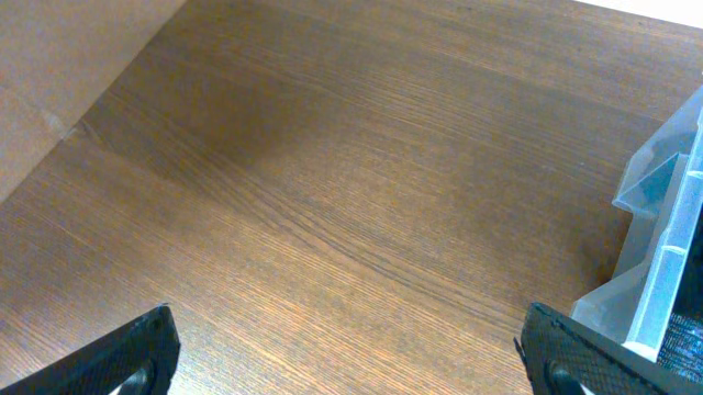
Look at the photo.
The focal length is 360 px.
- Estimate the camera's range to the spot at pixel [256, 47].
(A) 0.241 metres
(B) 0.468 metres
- (B)
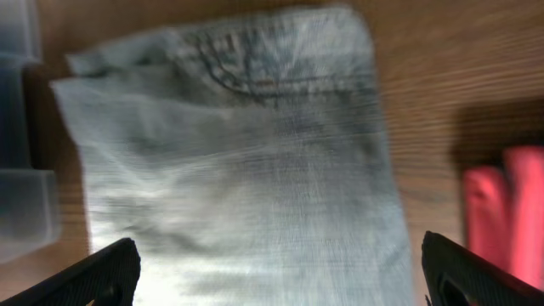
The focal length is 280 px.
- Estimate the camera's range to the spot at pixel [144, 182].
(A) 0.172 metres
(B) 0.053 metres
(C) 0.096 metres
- (A)
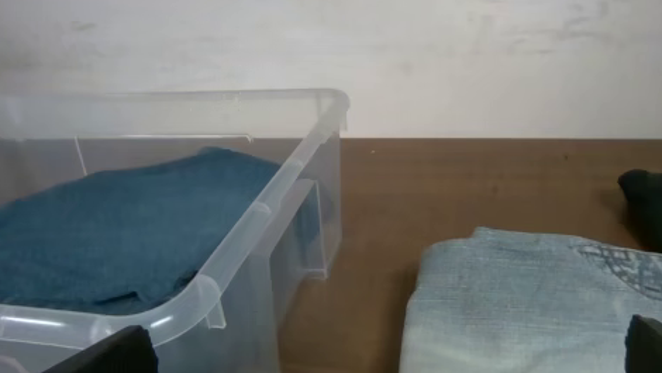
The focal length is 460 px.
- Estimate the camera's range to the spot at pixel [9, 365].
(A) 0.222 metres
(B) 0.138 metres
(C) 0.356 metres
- (A)
